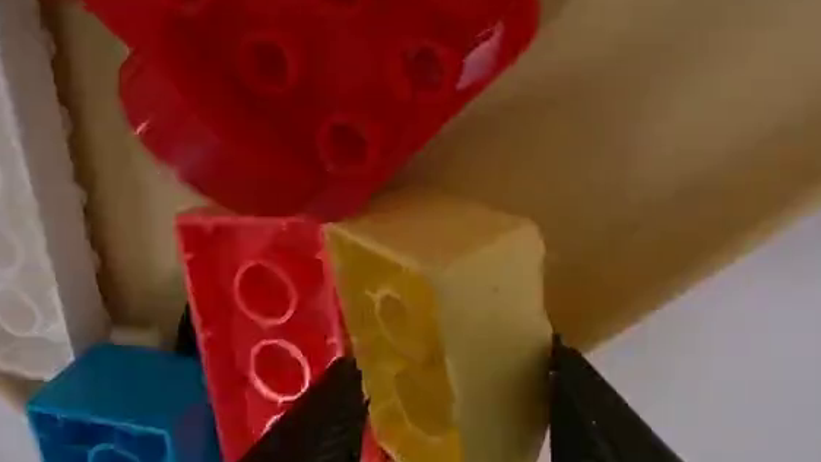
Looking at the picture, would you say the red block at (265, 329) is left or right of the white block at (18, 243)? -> Right.
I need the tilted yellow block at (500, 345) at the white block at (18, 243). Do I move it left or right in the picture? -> Left.
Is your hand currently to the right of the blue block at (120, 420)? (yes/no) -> Yes.
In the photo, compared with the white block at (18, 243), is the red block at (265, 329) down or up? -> Down.
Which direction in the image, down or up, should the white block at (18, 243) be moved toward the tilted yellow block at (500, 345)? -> Down.
